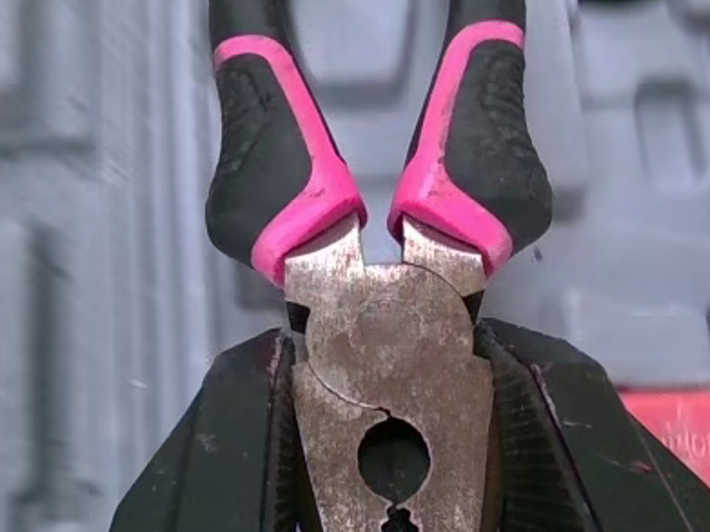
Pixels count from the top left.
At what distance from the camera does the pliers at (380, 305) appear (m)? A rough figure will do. 0.09 metres
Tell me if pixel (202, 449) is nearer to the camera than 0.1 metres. yes
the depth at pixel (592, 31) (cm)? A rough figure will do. 15 centimetres
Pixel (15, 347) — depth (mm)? 123 millimetres
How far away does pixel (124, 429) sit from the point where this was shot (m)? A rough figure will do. 0.12 metres
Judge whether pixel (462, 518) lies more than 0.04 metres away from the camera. yes
